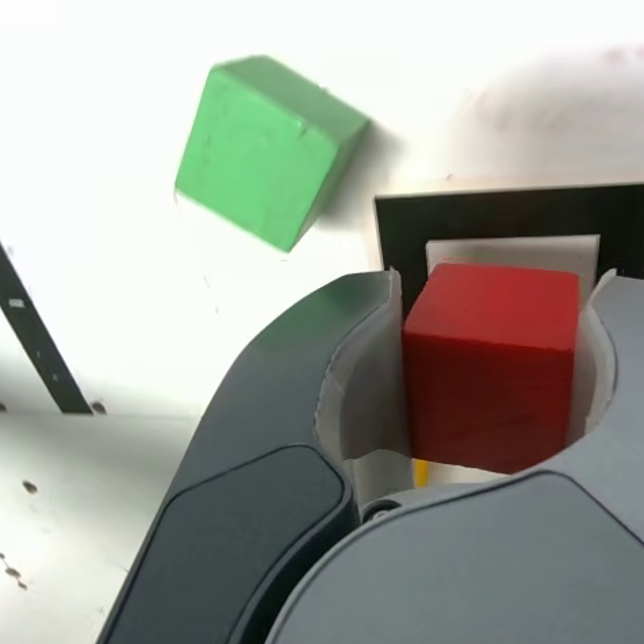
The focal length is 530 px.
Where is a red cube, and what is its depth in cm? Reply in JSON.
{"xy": [491, 364], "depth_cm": 11.6}
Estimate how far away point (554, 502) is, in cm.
6.0
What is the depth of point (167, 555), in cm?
6.4
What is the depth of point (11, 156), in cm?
20.7
